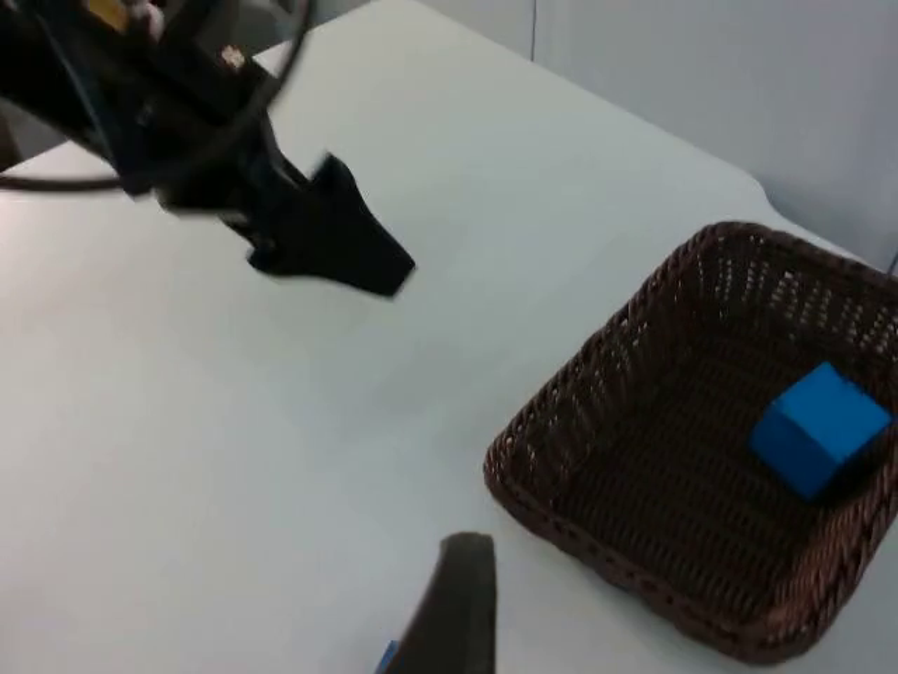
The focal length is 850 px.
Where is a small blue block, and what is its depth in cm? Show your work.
Position in the image: (824, 420)
Opposite edges: (774, 470), (857, 387)
Size in pixels = √((857 − 774)² + (470 − 387)²) = 117 px
True size ≈ 6.8 cm
Depth = focal length × true size ÷ size in pixels = 850 × 6.8 ÷ 117 = 49.4 cm
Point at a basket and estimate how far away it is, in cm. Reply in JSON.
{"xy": [627, 466], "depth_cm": 54.1}
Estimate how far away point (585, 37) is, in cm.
79.7
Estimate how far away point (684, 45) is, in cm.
72.1
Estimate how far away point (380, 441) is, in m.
0.575
